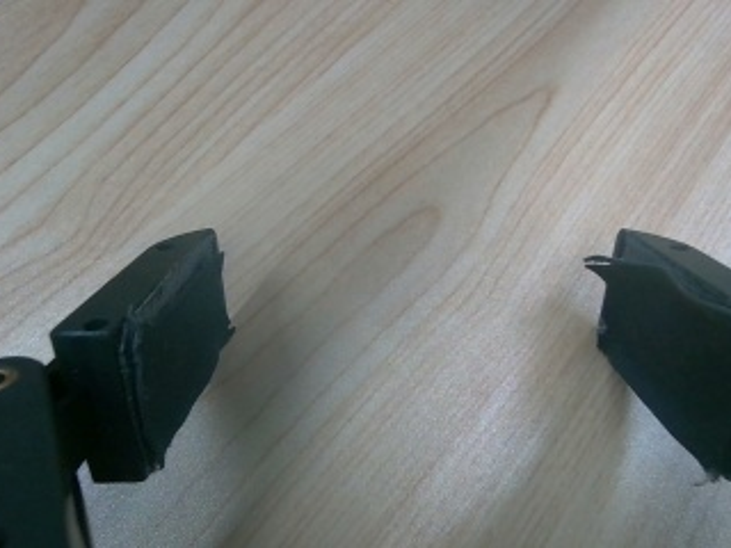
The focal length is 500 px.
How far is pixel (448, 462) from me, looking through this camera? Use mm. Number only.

98

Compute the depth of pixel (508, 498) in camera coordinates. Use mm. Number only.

95

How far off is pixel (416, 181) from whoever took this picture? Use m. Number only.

0.122

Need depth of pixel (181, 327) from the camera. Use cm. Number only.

7.7

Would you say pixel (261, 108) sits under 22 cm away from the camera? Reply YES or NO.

YES

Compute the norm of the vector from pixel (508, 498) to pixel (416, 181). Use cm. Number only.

7.3

